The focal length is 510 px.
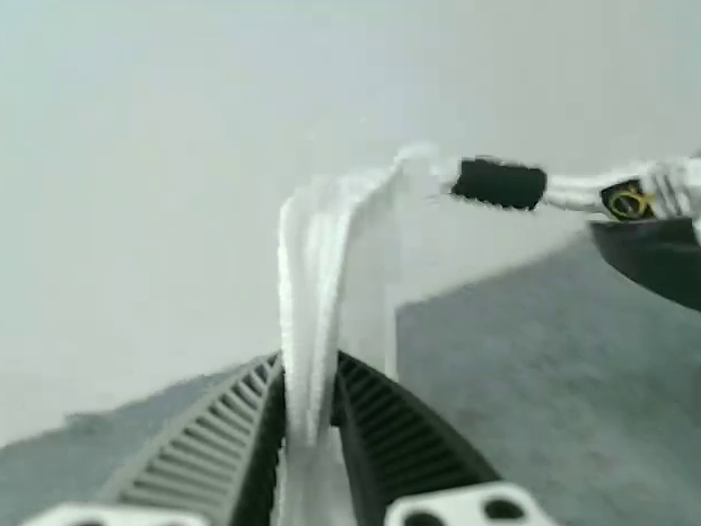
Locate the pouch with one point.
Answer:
[336,253]

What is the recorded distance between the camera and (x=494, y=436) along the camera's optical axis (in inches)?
13.70

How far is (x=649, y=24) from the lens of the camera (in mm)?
443

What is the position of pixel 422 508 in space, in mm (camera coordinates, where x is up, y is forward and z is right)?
(-34, 71, 10)

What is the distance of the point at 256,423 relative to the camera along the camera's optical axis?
96mm

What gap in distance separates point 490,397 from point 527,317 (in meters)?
0.103

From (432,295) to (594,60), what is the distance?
259 millimetres

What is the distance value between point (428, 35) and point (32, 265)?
0.399 m

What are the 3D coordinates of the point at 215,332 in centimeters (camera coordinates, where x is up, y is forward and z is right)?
(-7.1, 52.0, -13.9)

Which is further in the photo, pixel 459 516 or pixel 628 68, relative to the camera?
pixel 628 68

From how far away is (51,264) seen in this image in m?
0.459

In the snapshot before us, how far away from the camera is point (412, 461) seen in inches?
3.38

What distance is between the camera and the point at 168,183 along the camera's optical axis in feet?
1.470

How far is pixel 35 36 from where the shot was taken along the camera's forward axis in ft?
1.271

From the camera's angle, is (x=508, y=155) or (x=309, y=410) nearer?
(x=309, y=410)

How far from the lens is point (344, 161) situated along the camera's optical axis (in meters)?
0.466

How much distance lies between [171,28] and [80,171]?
140 mm

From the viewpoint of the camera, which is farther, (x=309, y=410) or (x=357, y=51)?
(x=357, y=51)
